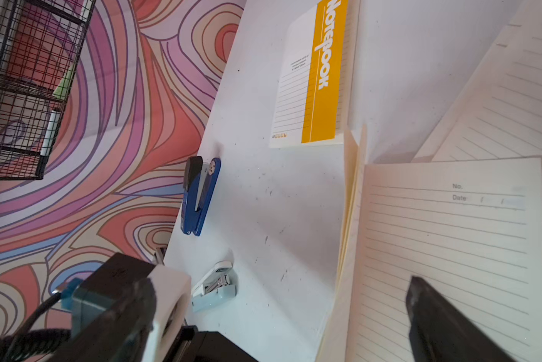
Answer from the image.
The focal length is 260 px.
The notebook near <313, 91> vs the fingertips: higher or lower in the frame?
In the frame, the notebook near <313, 91> appears higher than the fingertips.
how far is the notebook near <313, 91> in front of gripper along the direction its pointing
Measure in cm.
29.1 cm forward.
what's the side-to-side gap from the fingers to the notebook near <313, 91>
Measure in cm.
Roughly 3.8 cm right.
